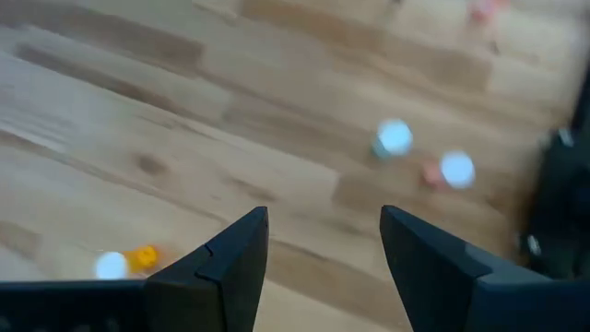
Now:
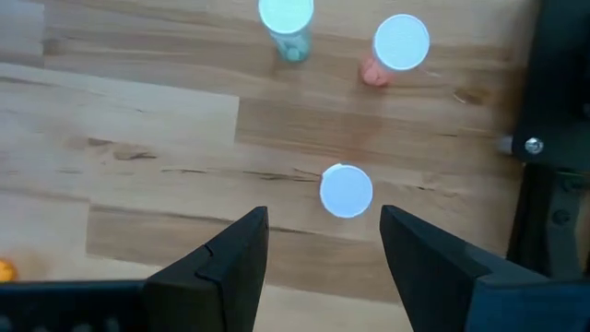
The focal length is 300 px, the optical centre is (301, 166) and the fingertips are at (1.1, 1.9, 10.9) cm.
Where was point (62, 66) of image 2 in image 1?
[230, 130]
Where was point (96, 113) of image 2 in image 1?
[241, 163]
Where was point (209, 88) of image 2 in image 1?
[322, 163]
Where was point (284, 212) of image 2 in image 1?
[357, 257]
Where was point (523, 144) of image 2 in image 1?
[525, 238]
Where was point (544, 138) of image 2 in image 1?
[539, 238]
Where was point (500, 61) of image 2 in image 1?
[515, 184]
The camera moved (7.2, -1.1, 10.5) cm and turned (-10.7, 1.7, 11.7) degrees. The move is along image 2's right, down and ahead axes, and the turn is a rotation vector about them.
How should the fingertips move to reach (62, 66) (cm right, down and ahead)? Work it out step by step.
Match in image 1: (230, 130)
Lens distortion: small
With the camera's turn undone = (230, 130) rotated by (10.7, -1.7, -11.7) degrees = (206, 88)
Parallax in x = 206 − 62 = 144 px
Pixels from centre = 206 − 301 = -95 px
Depth = (focal length × move right − pixels from centre × move ahead) / parallax = (300 × 7.2 − (-95) × 10.5) / 144 = (2160 − (-997.5)) / 144 = 3157.5 / 144 = 21.9 cm
Right of the camera ≈ -17.7 cm
Down from the camera ≈ -7.4 cm
From the fingertips = (right, down, depth) − fingertips = (-17.7, -7.4, 21.9) − (1.1, 1.9, 10.9) = (-18.8, -9.3, 11.0) cm
Is that point where the fingertips would close? no
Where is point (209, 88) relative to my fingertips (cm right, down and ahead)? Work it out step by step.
Match in image 1: (322, 163)
Lens distortion: small
With the camera's turn undone = (322, 163) rotated by (10.7, -1.7, -11.7) degrees = (307, 103)
Parallax in x = 307 − 209 = 98 px
Pixels from centre = 307 − 301 = 6 px
Depth = (focal length × move right − pixels from centre × move ahead) / parallax = (300 × 7.2 − 6 × 10.5) / 98 = (2160 − 63) / 98 = 2097 / 98 = 21.4 cm
Right of the camera = (x − centre x) × depth / focal length = (209 − 301) × 21.4 / 300 = -6.6 cm
Down from the camera = (y − centre y) × depth / focal length = (88 − 166) × 21.4 / 300 = -5.6 cm
From the fingertips = (right, down, depth) − fingertips = (-6.6, -5.6, 21.4) − (1.1, 1.9, 10.9) = (-7.7, -7.5, 10.5) cm
Is that point where the fingertips would close? no
